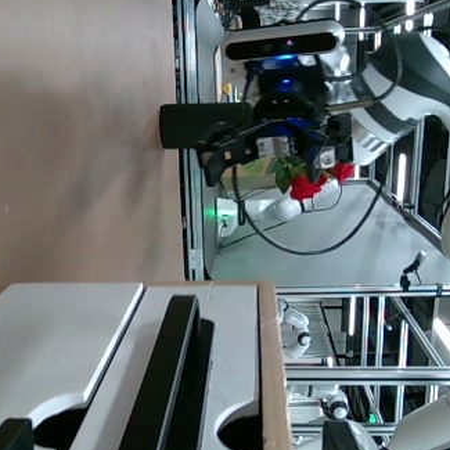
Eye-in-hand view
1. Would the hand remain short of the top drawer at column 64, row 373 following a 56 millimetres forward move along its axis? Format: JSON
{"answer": true}
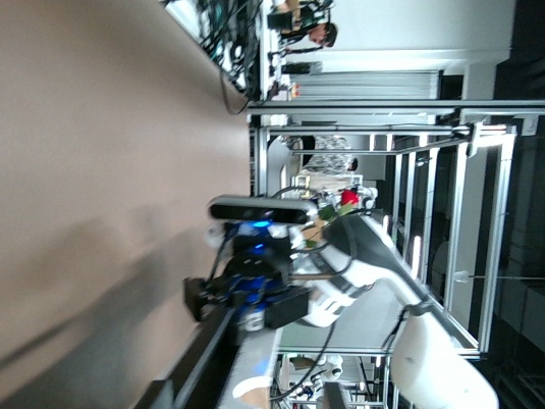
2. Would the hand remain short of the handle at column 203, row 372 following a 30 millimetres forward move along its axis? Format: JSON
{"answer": true}
